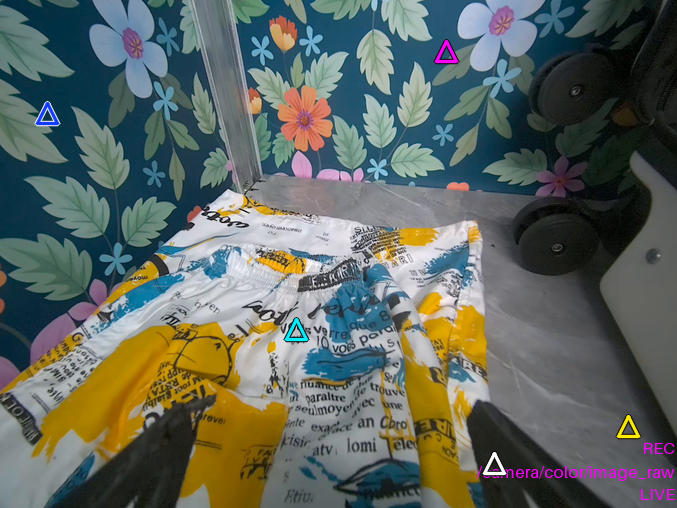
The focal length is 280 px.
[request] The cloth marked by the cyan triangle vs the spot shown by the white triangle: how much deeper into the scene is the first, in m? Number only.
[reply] 0.117
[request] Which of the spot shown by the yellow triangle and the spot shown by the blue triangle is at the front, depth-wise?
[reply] spot shown by the yellow triangle
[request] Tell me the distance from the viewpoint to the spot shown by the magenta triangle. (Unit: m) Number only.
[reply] 0.356
